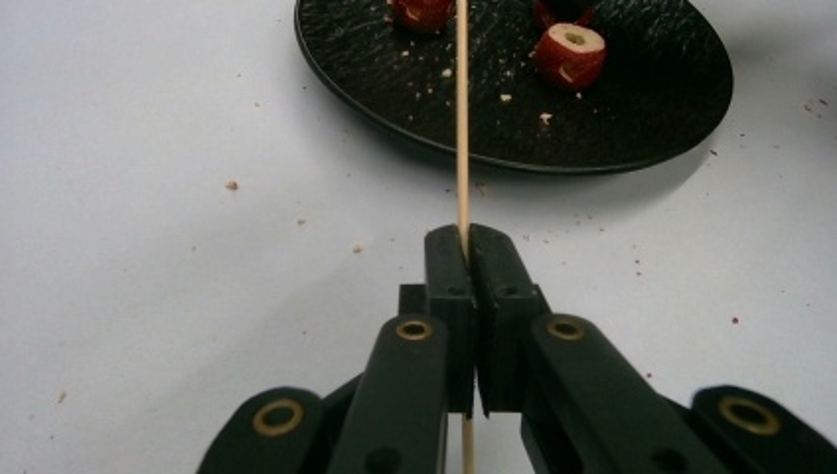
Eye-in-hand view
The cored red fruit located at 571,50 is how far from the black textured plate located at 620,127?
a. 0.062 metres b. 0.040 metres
b. 0.040 metres

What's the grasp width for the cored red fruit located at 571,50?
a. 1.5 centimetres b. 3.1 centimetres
b. 3.1 centimetres

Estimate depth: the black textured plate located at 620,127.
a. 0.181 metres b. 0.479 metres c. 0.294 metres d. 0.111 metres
a. 0.181 metres

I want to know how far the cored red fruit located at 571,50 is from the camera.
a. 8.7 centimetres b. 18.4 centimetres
b. 18.4 centimetres

